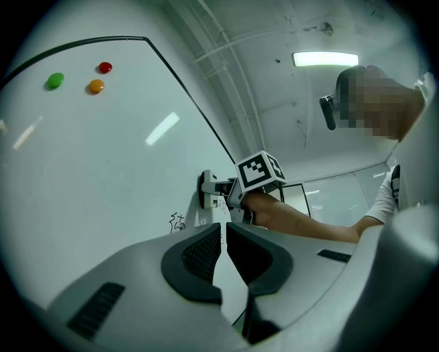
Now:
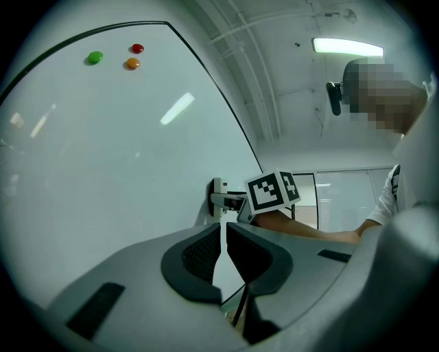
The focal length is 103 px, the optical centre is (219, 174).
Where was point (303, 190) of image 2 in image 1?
[293, 198]
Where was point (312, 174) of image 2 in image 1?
[300, 185]
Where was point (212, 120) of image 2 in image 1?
[192, 146]
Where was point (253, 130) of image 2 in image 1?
[239, 147]
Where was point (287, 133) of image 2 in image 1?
[272, 147]
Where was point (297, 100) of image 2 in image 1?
[279, 115]
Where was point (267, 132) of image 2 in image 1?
[252, 148]
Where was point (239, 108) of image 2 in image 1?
[224, 126]
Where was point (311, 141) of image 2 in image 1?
[296, 152]
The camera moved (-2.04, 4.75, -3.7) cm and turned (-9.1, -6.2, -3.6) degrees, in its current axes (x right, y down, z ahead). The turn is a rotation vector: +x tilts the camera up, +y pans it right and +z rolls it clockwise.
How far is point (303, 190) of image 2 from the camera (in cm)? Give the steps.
In image 1: (293, 198)
Lens distortion: too large to triangulate
Estimated depth ≈ 194.4 cm
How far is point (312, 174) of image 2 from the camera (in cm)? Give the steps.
In image 1: (300, 185)
Lens distortion: too large to triangulate
Estimated depth ≈ 164.9 cm
